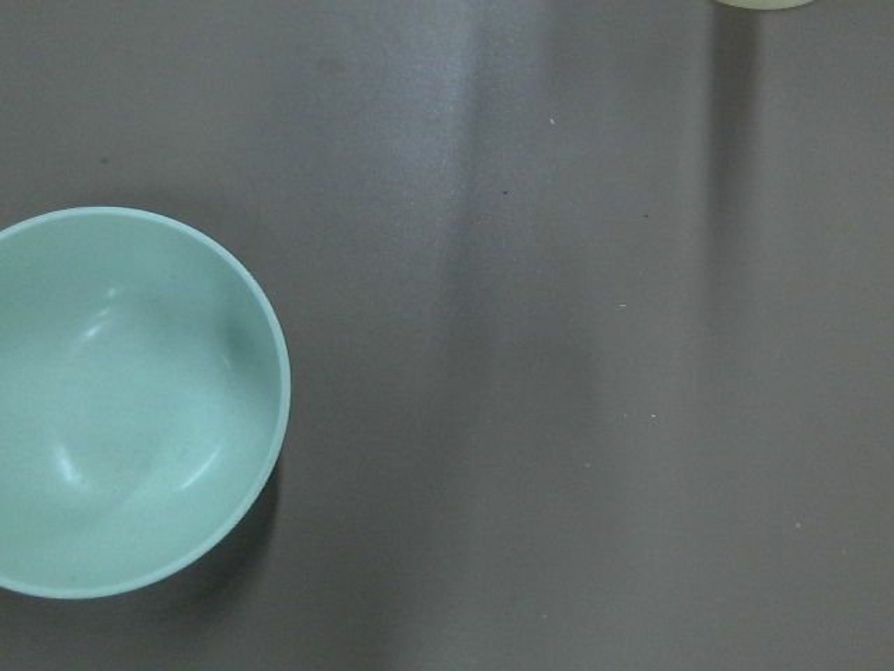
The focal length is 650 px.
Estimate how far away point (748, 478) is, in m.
0.297
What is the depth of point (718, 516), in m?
0.293
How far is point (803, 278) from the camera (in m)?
0.315
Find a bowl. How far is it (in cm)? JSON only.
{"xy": [144, 357], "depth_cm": 27.7}
